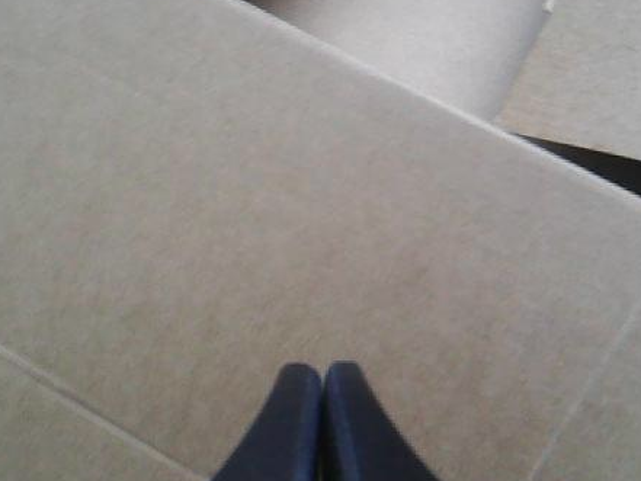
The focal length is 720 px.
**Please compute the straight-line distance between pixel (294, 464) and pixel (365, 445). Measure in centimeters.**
approx. 1.0 cm

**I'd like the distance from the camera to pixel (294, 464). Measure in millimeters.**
approx. 87 mm

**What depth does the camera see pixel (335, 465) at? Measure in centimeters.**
approx. 9.2 cm

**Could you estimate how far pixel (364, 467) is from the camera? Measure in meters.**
approx. 0.086 m

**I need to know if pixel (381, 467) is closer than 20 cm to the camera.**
yes

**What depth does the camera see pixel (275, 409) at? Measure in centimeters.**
approx. 10.1 cm

